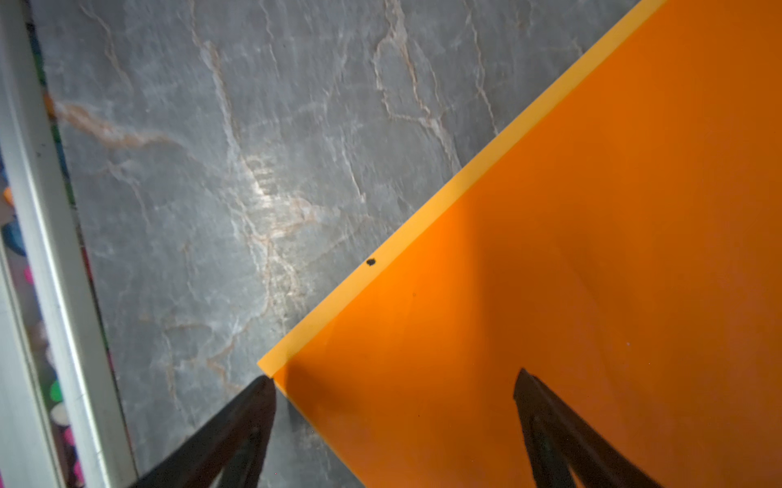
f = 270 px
[request] The orange paper sheet located at (593, 253): how far in front of the fingers, along the direction the hand points?
[reply] 1.3 in
[request] camera view, up or down, to get the fingers pointed at the orange paper sheet located at (593, 253)
[reply] Up
[request] My fingers vs the orange paper sheet located at (593, 253): how far apart, left to right?
[reply] Right by 3.2 in
